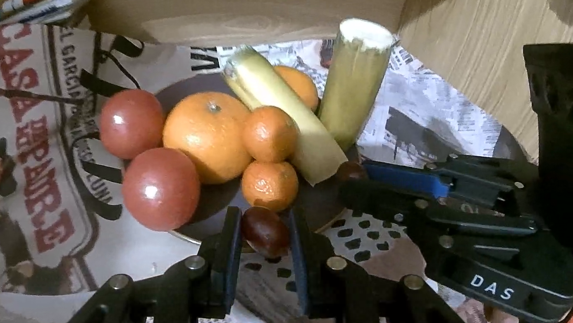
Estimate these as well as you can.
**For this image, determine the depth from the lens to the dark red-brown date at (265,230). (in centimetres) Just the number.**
11

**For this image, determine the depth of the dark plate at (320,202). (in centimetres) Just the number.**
17

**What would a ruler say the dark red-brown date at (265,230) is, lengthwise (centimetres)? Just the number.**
3

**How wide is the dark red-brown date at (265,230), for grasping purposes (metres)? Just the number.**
0.02

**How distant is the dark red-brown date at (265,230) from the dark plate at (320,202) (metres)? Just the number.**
0.07

